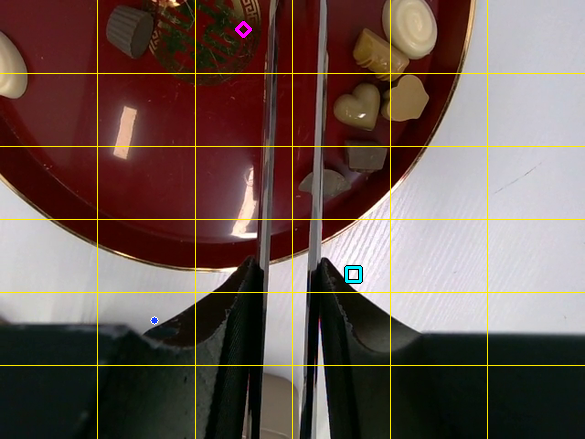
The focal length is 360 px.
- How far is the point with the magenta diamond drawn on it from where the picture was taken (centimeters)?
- 21.0 centimeters
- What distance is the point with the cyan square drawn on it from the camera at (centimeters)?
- 26.4 centimeters
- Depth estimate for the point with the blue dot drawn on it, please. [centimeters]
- 27.3 centimeters
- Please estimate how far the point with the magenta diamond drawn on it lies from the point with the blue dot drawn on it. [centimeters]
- 21.4 centimeters
